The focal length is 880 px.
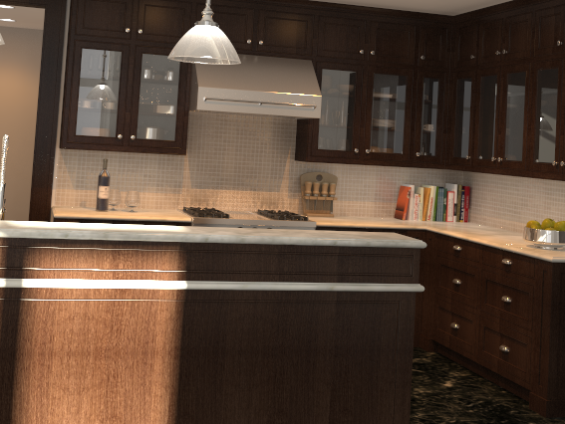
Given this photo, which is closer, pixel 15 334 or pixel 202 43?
pixel 15 334

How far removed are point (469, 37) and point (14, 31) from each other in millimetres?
5389

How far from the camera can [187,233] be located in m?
3.54

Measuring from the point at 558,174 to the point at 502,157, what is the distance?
2.30ft

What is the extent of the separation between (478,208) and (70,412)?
4.53 metres

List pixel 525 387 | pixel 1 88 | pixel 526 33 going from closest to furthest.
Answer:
pixel 525 387
pixel 526 33
pixel 1 88

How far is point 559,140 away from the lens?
5.63m

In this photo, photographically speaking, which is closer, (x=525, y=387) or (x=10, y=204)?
(x=525, y=387)

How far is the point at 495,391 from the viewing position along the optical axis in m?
5.71

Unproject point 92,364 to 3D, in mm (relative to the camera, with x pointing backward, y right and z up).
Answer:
(-3479, -726, -575)

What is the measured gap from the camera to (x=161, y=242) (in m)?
3.50

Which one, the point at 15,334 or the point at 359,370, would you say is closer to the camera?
the point at 15,334

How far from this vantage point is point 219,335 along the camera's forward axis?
3.61m

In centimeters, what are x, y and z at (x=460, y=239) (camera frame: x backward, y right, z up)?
(-626, 125, -19)

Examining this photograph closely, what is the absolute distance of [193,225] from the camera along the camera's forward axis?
6227mm

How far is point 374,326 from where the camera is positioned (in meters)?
3.79

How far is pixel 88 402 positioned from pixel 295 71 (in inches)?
145

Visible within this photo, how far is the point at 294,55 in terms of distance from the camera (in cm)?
668

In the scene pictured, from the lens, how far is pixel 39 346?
3417 mm

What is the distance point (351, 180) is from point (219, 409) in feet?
12.5

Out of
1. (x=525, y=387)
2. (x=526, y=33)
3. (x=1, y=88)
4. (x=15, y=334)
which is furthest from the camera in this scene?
(x=1, y=88)

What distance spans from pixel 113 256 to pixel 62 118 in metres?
3.16

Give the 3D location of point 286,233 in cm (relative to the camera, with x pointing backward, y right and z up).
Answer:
(-377, 2, -9)
